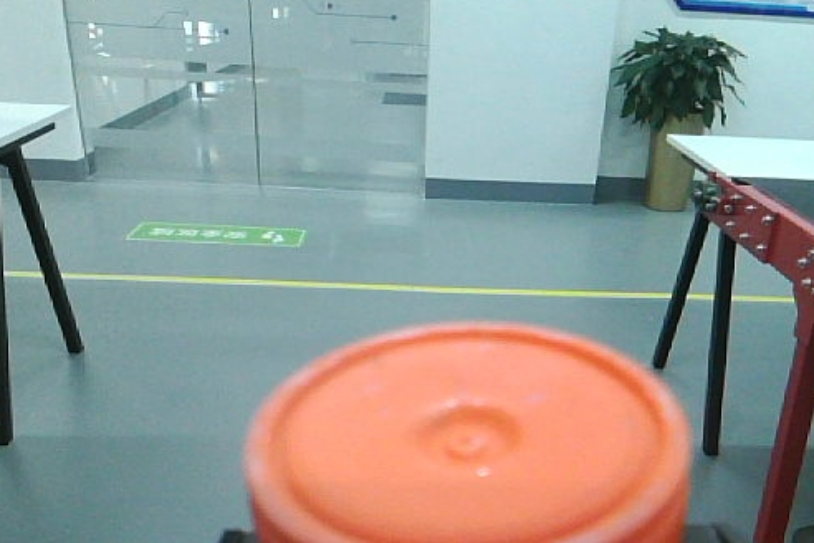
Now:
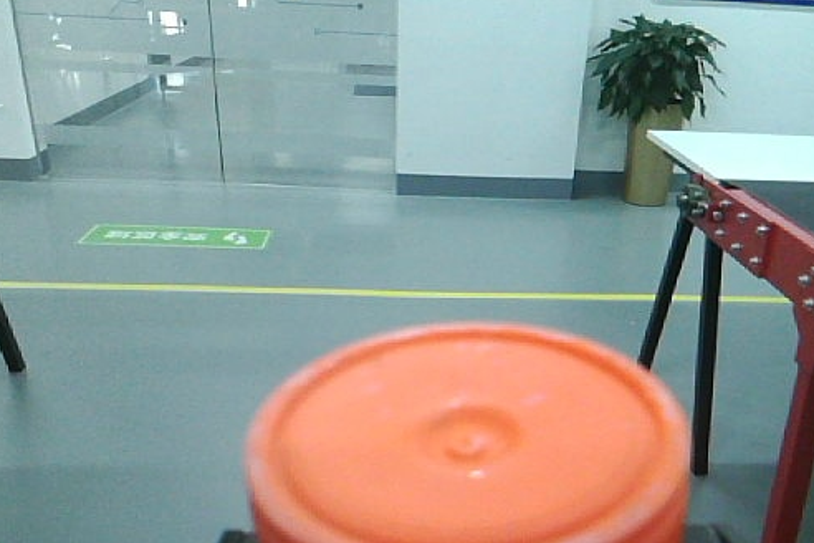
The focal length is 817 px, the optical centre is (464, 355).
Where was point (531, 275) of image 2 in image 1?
[553, 274]
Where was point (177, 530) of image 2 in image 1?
[225, 494]
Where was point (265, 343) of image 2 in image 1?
[301, 332]
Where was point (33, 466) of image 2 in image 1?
[91, 436]
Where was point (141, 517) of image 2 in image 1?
[191, 482]
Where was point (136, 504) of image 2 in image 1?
[186, 471]
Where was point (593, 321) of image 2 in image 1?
[612, 318]
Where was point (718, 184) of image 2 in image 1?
[730, 181]
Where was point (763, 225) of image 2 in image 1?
[768, 216]
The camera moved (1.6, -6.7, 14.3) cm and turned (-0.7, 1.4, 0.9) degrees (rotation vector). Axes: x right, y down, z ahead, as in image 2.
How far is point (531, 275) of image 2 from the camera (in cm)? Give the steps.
Match in image 1: (553, 274)
Lens distortion: small
With the camera's turn undone = (553, 274) rotated by (0.7, -1.4, -0.9) degrees = (532, 263)
Disparity in y = 263 - 275 = -12 px
Pixels from centre = 263 - 355 = -92 px
Depth = (focal length * move down - pixels from centre * move ahead) / disparity = (817 * (-6.7) - (-92) * 14.3) / (-12) = (-5473.9 - (-1315.6)) / (-12) = -4158.3 / (-12) = 346.5 cm
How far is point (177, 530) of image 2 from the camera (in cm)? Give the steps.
Match in image 1: (225, 494)
Lens distortion: small
With the camera's turn undone = (225, 494) rotated by (0.7, -1.4, -0.9) degrees = (206, 489)
Disparity in y = 489 - 530 = -41 px
Pixels from centre = 489 - 355 = 134 px
Depth = (focal length * move down - pixels from centre * move ahead) / disparity = (817 * (-6.7) - 134 * 14.3) / (-41) = (-5473.9 - 1916.2) / (-41) = -7390.1 / (-41) = 180.2 cm
